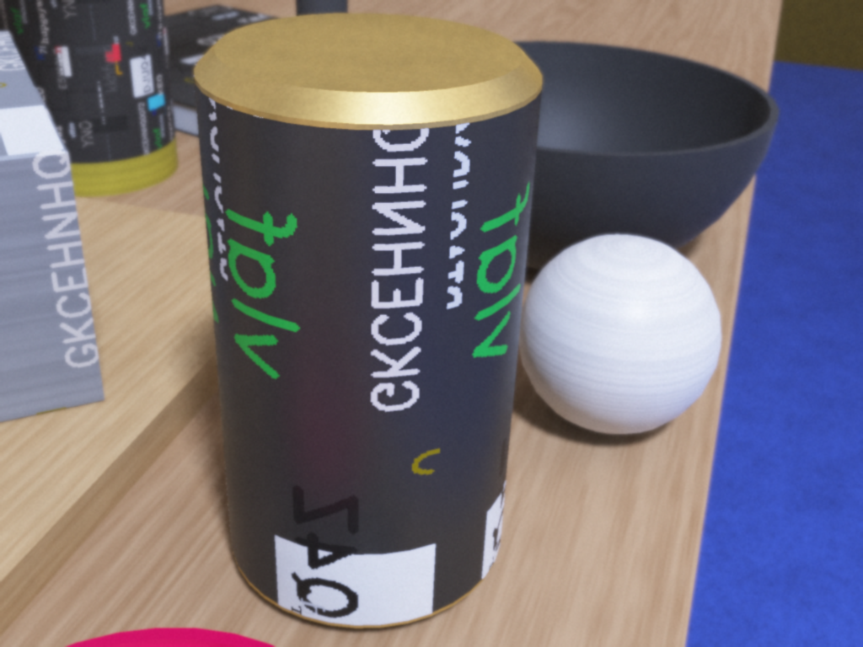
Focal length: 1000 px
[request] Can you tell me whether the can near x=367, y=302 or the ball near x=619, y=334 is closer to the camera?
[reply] the can
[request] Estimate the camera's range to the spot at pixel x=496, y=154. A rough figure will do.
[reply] 176mm
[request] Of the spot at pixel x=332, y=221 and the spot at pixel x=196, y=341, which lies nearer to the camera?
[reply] the spot at pixel x=332, y=221
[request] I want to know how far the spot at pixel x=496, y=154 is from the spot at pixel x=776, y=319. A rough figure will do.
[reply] 1801mm
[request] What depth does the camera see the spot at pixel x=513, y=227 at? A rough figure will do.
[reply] 190mm
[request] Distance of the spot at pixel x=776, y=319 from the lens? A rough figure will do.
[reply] 1864mm
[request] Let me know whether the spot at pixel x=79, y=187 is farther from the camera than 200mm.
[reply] yes
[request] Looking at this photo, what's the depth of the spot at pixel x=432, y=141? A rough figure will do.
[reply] 167mm
